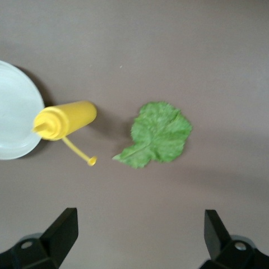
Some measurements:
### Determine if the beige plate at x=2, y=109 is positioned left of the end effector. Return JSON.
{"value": true}

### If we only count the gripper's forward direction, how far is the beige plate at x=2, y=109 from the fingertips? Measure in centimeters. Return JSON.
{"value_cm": 29.0}

